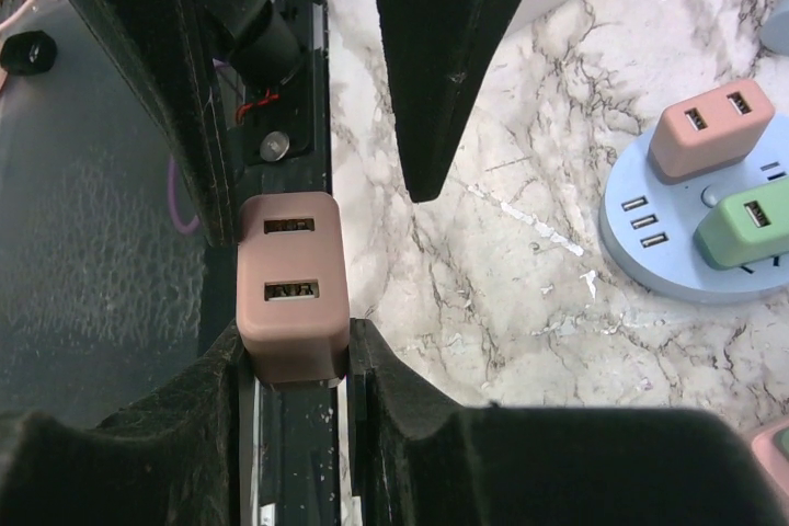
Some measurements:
would the green cube at (742, 232) travel farther from the camera or closer to it on its way to the plug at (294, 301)?
Closer

From the camera's view, to reach the plug, which way must the green cube at (742, 232) travel horizontally?
Left

Quick one: the plug narrower than 1 cm? True or false?
False

